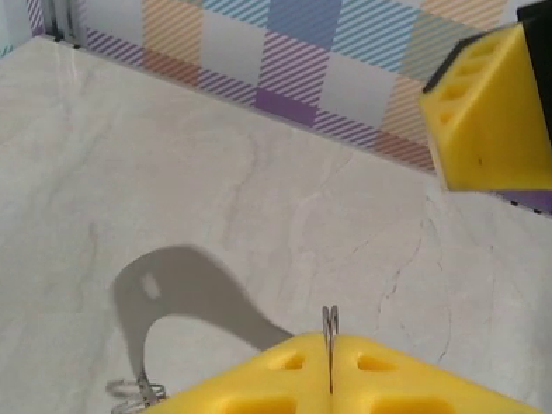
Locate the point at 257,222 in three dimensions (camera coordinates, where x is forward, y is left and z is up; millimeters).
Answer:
(564, 17, -15)

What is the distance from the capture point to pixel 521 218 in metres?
0.622

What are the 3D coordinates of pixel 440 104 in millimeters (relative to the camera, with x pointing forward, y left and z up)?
(157, -48, 30)

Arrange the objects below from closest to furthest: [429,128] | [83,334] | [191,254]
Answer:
[429,128], [83,334], [191,254]

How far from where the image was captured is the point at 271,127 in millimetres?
673

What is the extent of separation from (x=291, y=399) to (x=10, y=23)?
0.769m

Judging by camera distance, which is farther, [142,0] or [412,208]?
[142,0]

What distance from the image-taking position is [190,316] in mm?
484

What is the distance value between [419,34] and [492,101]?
19.79 inches

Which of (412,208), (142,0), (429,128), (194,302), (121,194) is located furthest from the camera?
(142,0)

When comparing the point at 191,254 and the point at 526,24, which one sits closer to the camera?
the point at 526,24

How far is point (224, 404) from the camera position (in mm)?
73

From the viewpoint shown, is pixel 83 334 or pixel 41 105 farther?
pixel 41 105

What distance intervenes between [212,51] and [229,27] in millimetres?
47

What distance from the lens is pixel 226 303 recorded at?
0.497 meters

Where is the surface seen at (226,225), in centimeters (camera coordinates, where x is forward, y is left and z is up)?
(55.8, 4.7, -1.7)

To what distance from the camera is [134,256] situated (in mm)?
519

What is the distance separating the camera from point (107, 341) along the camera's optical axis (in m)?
0.459

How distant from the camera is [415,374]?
77mm

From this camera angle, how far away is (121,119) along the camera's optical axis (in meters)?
0.642

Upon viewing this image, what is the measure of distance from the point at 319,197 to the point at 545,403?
0.290 metres

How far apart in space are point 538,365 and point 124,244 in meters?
0.393

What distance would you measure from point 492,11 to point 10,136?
0.533 m
